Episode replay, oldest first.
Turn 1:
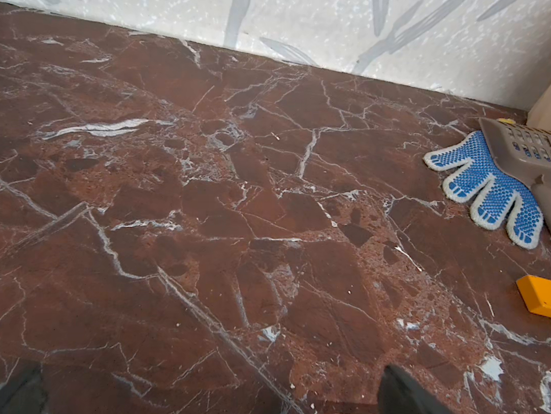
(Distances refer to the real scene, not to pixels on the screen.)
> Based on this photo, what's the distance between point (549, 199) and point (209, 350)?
~42.0 cm
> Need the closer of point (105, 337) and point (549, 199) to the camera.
Point (105, 337)
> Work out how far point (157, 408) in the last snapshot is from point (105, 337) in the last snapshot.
~5.2 cm
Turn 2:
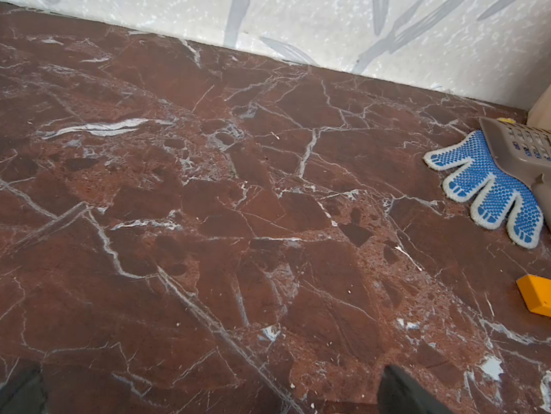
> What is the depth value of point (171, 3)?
~44.0 cm
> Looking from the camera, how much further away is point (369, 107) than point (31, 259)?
~25.7 cm
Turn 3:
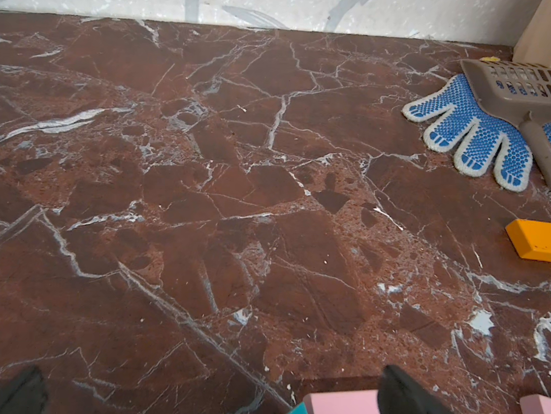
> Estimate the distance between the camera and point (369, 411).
~20.9 cm
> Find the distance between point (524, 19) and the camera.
~57.9 cm
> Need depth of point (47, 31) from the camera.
~35.0 cm
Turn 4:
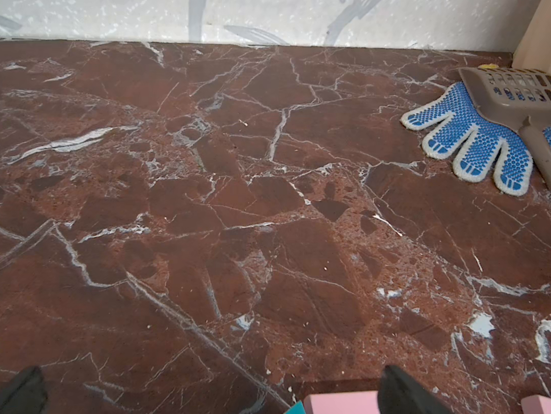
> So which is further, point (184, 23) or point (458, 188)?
Point (184, 23)
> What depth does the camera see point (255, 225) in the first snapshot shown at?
~30.0 cm
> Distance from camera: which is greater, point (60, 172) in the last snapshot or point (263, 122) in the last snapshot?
Point (263, 122) in the last snapshot
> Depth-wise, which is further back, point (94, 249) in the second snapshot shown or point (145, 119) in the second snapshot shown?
Point (145, 119) in the second snapshot shown
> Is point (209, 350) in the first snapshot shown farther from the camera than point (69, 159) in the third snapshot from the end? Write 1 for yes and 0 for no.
0
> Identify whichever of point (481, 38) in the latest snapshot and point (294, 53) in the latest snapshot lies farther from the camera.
Point (481, 38) in the latest snapshot
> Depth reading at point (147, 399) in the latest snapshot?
~20.1 cm
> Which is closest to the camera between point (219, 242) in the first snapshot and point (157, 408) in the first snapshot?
Point (157, 408) in the first snapshot
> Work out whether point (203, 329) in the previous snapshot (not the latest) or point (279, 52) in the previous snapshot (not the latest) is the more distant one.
Point (279, 52) in the previous snapshot (not the latest)
